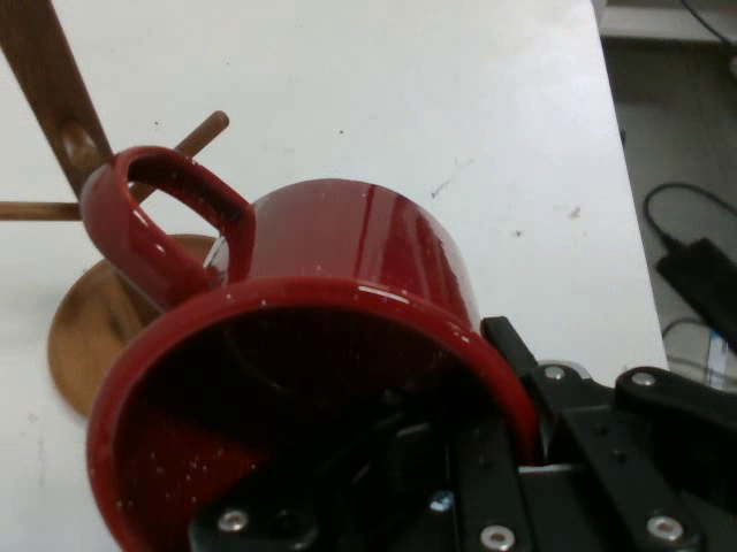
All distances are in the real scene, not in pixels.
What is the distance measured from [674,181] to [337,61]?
0.85 meters

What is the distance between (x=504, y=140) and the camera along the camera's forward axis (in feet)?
1.88

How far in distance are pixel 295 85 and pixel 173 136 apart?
0.378 ft

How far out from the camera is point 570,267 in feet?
1.64

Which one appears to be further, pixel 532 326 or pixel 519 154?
pixel 519 154

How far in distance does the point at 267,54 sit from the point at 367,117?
0.12 metres

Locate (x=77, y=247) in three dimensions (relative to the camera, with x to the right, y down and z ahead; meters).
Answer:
(-0.213, -0.020, 0.515)

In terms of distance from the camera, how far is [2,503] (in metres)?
0.41

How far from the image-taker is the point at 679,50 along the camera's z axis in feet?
4.74

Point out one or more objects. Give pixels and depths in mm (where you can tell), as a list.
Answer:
- red mug (335, 346)
- wooden mug tree (83, 334): 454 mm

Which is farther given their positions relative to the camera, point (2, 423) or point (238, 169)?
point (238, 169)

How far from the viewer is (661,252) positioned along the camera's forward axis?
1165 mm

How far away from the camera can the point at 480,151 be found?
566 mm

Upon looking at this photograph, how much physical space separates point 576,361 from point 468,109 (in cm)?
24.6

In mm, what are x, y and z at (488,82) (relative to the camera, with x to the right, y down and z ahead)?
(105, -170, 614)

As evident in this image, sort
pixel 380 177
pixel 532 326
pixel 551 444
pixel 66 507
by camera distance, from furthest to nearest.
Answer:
1. pixel 380 177
2. pixel 532 326
3. pixel 66 507
4. pixel 551 444

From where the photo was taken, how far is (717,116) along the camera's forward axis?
4.404 feet

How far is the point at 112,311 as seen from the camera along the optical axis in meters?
0.46
